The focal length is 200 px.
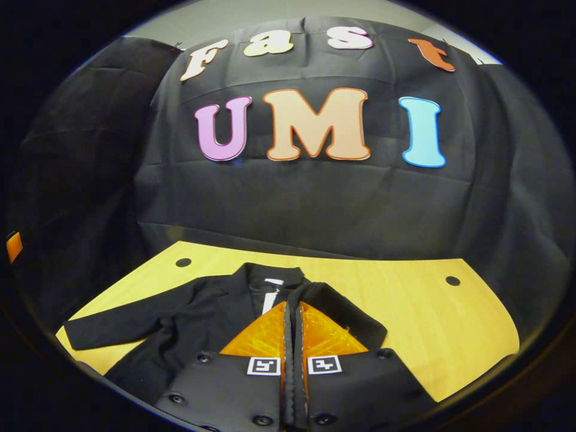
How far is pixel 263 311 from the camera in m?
0.372

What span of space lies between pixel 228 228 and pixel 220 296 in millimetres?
481

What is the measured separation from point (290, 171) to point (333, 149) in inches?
6.97

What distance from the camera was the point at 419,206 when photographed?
1.934 ft

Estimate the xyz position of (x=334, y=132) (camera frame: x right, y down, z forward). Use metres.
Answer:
(0.158, -0.328, 0.617)

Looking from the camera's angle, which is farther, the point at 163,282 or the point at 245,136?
the point at 245,136

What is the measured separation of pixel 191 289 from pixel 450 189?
0.892m

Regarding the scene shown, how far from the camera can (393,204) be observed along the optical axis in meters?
0.621

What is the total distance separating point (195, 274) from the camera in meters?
0.489

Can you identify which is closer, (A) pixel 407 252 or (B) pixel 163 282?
(B) pixel 163 282

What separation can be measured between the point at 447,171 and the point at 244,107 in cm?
80.6

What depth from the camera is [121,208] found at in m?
0.771

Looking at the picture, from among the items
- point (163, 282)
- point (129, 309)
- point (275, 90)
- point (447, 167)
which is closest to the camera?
point (129, 309)

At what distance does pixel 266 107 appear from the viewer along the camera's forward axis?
2.134ft

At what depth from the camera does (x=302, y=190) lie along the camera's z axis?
0.709m

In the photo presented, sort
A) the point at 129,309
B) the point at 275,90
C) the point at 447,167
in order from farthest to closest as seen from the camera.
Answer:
1. the point at 275,90
2. the point at 447,167
3. the point at 129,309

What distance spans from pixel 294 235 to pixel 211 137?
0.589m

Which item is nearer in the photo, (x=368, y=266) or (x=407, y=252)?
(x=368, y=266)

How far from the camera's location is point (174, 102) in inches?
29.19

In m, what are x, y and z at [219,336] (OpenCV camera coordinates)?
(-0.125, 0.243, 0.280)

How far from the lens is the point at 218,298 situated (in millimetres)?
393

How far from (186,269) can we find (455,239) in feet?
3.129

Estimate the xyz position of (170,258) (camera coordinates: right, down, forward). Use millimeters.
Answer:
(-394, 150, 566)
